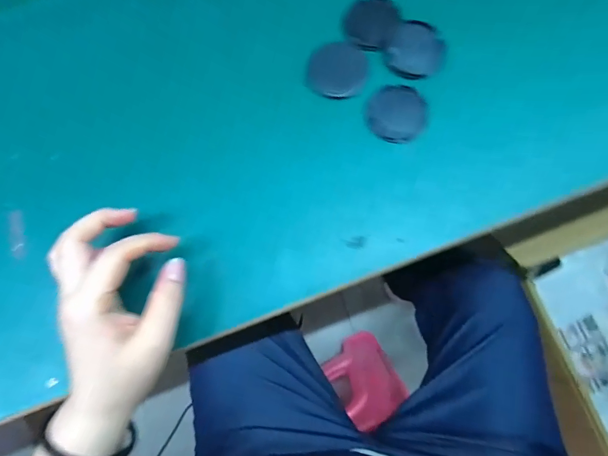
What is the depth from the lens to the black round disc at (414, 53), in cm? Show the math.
Opposite edges: (383, 50), (446, 50)
Physical size across the line of sight: about 5.4 cm
Size in the image = 446 - 383 = 63 px
Focal length: about 370 px
Depth = focal length * physical size / size in the image = 370 * 5.4 / 63 = 31.7 cm
